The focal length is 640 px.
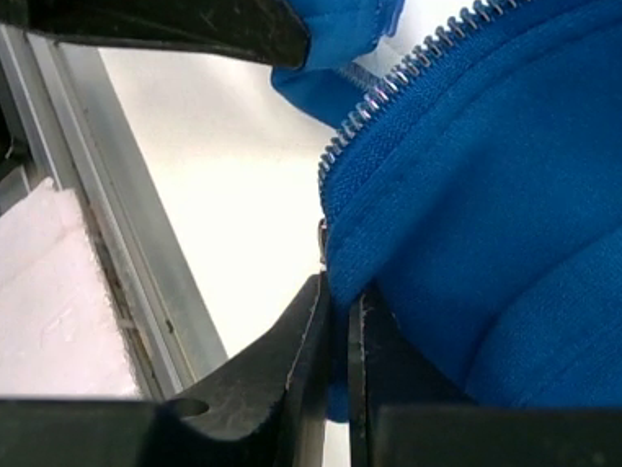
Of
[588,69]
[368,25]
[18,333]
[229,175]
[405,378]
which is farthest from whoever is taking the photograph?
[18,333]

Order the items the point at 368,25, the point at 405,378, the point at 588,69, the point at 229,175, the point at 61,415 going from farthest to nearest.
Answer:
the point at 229,175 > the point at 368,25 > the point at 588,69 > the point at 405,378 > the point at 61,415

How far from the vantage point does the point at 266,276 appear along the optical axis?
0.26 metres

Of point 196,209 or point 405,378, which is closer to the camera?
point 405,378

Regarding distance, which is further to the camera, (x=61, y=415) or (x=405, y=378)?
(x=405, y=378)

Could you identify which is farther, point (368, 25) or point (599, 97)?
point (368, 25)

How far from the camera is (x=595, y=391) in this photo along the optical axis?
13.1 centimetres

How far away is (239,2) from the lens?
185 millimetres

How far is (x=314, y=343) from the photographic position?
103 mm

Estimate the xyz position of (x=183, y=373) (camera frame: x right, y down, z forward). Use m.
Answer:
(-0.053, 0.058, 0.275)

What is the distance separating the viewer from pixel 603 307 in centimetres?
12.8

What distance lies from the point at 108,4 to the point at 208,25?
28mm

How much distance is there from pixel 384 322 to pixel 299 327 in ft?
0.05

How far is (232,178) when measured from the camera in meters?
0.28

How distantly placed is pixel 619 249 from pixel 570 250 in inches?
0.40

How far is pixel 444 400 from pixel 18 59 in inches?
14.53

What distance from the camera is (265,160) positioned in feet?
0.91

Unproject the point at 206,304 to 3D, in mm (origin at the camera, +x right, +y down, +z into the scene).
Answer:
(-43, 30, 274)

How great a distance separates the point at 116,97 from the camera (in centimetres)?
33.8

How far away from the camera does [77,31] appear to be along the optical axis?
187 mm

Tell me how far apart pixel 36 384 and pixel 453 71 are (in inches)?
10.67

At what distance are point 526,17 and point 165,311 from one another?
0.727 ft

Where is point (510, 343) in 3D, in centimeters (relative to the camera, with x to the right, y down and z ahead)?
(4.3, 2.4, 13.5)
